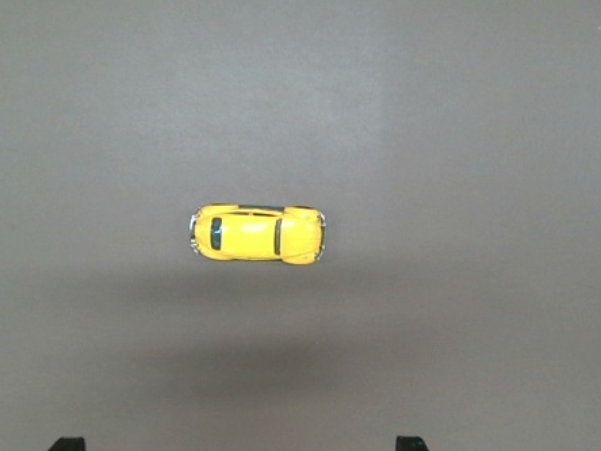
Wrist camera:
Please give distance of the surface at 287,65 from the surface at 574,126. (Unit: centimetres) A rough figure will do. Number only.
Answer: 25
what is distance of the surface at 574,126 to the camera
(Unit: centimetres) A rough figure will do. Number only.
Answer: 46
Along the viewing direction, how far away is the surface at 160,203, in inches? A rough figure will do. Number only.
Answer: 17
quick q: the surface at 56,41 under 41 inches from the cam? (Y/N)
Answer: Y.
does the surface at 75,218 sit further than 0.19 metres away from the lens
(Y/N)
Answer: Y.
